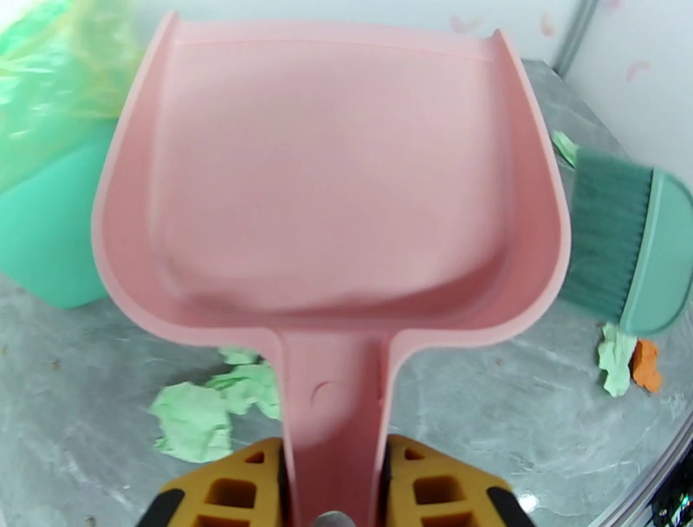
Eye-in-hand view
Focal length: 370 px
Query: Between the surface at x=52, y=284 and the surface at x=565, y=69, which is further from where the shot was taken?
1. the surface at x=565, y=69
2. the surface at x=52, y=284
Result: 1
Query: What's the spatial distance between the surface at x=52, y=284 and the surface at x=524, y=87?
1. 0.979 m
2. 0.361 m
3. 0.594 m
Result: 2
Query: Say the depth of the surface at x=572, y=29.
1. 0.243 m
2. 0.721 m
3. 0.502 m
4. 0.350 m
Result: 3
Query: how far between the surface at x=99, y=315 and the surface at x=98, y=127
1. 0.215 m
2. 0.102 m
Result: 1
Query: what is distance of the surface at x=524, y=87 to the camera
1. 0.102 m
2. 0.213 m
3. 0.921 m
4. 0.443 m
Result: 1
Query: Based on this photo, what's the distance between the surface at x=465, y=168 and the surface at x=565, y=69?
1. 0.788 m
2. 0.290 m
3. 0.176 m
4. 0.478 m
Result: 1
Query: What distance separates the surface at x=99, y=315 from the camera?
1. 0.308 m
2. 0.148 m
Result: 1
Query: Could you estimate how far the surface at x=98, y=127 is from the camera?
1. 0.111 m
2. 0.256 m
3. 0.073 m
4. 0.169 m
Result: 4
